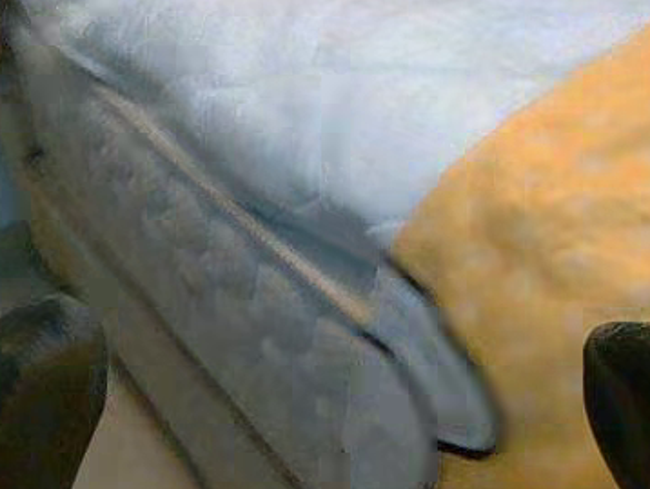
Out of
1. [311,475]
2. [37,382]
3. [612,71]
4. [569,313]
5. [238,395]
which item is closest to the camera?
[37,382]

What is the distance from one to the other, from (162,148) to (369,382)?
304 mm

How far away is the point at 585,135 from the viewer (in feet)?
1.08

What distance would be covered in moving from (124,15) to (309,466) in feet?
1.38

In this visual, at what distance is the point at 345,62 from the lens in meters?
0.47

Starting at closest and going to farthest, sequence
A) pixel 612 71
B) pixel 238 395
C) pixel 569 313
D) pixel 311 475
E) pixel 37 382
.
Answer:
pixel 37 382 → pixel 569 313 → pixel 612 71 → pixel 311 475 → pixel 238 395

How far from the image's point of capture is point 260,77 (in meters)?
0.50

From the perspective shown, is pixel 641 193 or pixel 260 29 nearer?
pixel 641 193

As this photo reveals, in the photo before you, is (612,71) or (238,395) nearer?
(612,71)

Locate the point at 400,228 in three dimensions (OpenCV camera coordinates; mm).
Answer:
(36, -8, 355)

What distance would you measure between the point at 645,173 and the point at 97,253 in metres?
0.72

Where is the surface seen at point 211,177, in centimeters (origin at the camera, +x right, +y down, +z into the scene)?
(-8.1, -4.7, 52.3)

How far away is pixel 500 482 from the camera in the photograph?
0.29 metres

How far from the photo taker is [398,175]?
1.257 ft

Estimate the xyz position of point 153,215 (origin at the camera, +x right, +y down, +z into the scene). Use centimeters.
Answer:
(-15.3, -2.6, 65.3)

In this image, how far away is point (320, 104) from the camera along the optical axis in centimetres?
45.1

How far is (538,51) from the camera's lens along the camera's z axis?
0.44 metres

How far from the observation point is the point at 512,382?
29.0 cm

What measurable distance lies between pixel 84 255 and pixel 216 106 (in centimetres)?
51.1

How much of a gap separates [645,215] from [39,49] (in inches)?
28.81

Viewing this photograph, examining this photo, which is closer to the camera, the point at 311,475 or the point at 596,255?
the point at 596,255

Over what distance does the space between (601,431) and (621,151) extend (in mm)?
239

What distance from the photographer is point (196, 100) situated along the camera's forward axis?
0.54m
